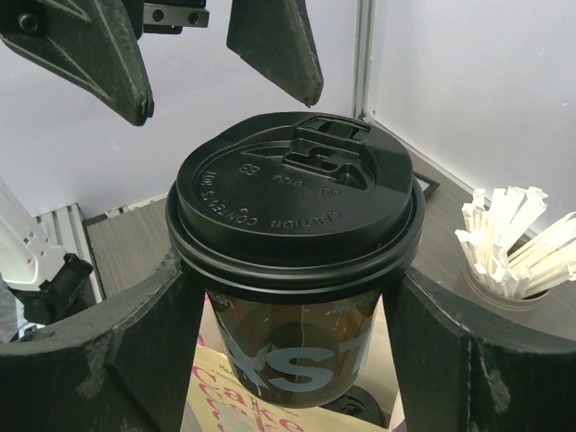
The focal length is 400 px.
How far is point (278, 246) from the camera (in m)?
0.103
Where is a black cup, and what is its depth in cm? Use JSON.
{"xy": [297, 199], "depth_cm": 11.5}
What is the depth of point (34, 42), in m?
0.154
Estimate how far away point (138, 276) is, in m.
0.703
